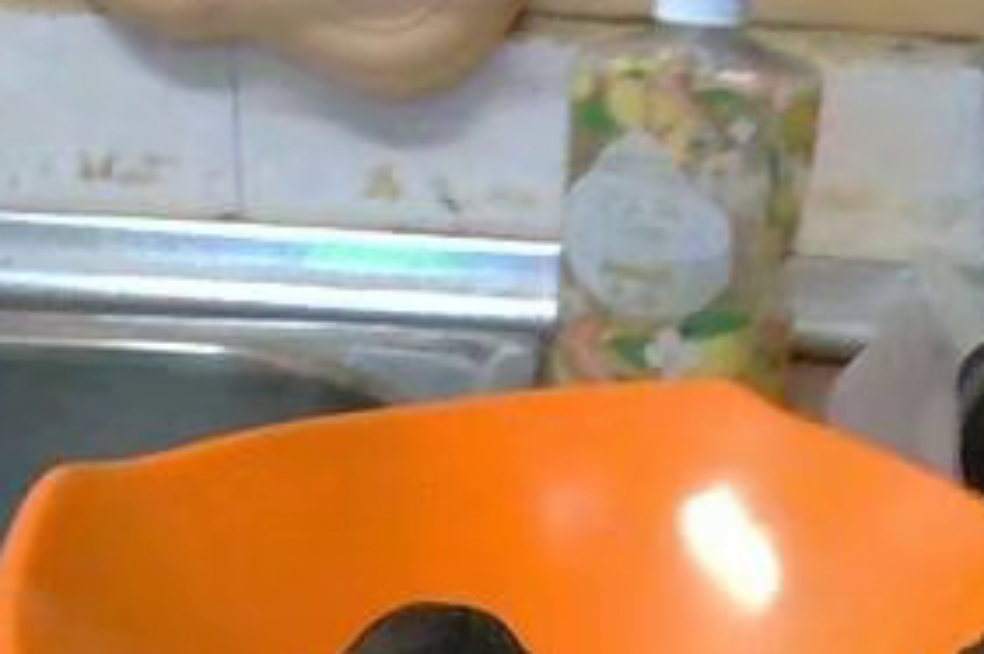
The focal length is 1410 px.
The white sticker: how wide? Answer in a sentence. Edge to edge, the white sticker spans 2.3 inches.
